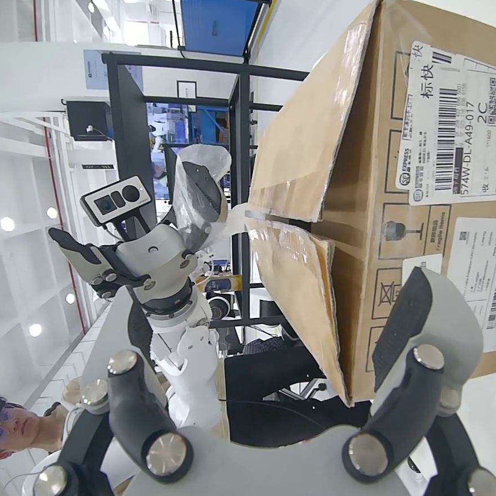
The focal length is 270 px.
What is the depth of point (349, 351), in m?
0.18
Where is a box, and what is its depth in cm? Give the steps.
Location: (446, 177)
Opposite edges: (364, 398), (440, 9)
Span in pixels = √((440 − 364)² + (398 − 9)²) = 396 px
Physical span ≈ 24.0 cm
Depth = focal length × physical span ÷ span in pixels = 270 × 24.0 ÷ 396 = 16.4 cm
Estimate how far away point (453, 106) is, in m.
0.15
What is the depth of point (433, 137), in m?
0.15
